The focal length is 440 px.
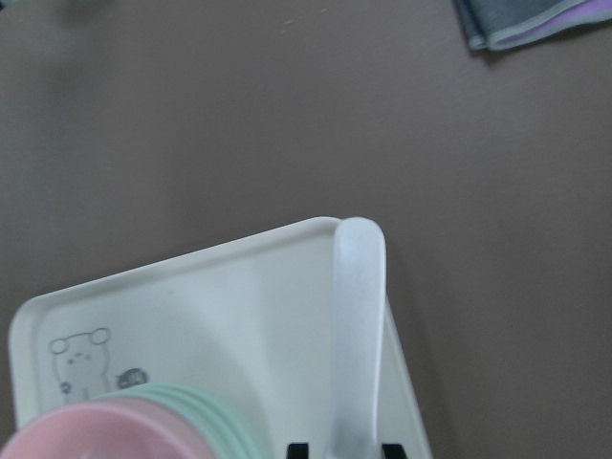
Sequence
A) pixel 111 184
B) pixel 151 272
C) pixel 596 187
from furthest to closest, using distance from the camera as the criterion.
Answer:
pixel 111 184 > pixel 151 272 > pixel 596 187

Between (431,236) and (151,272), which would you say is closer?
(431,236)

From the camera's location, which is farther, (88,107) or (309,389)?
(88,107)

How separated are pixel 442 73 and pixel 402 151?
60 mm

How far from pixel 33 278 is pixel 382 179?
0.30 meters

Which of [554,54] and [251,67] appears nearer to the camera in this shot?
[554,54]

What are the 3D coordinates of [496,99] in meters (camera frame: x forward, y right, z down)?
(0.289, 0.124, -0.084)

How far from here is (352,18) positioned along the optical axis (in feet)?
1.06

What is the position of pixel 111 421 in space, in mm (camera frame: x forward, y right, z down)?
(233, -103, 102)

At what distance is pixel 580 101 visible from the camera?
275 mm

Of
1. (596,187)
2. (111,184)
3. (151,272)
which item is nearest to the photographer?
(596,187)

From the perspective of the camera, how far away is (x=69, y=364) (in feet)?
1.15

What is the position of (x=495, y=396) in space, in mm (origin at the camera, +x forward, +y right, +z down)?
(261, 111, 99)

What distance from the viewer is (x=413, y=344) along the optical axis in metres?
0.28

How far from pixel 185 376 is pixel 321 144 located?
19.3 centimetres

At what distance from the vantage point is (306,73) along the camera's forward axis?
328mm

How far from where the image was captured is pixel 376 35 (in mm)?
317

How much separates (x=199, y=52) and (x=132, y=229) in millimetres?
154

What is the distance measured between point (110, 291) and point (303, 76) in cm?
22.3

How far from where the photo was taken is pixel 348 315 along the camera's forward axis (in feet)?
0.66

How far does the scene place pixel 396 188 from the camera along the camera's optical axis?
0.30 metres

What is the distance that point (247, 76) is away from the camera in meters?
0.34

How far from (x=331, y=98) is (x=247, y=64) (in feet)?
0.25
